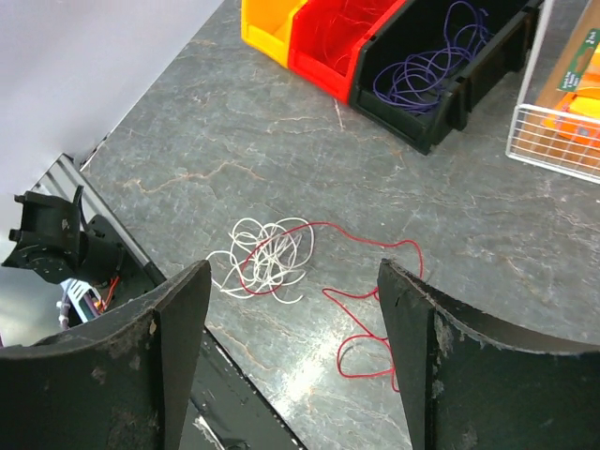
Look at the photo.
forward gap from the gripper tips along the gripper's axis to the red plastic bin near column 332, row 30 (mm) = 431
forward gap from the gripper tips along the gripper's axis to the black plastic bin near column 413, row 32 (mm) = 348
L/R of the red plastic bin near column 332, row 30 w.r.t. gripper = right
left or right from the gripper to the black plastic bin near column 413, row 32 = right
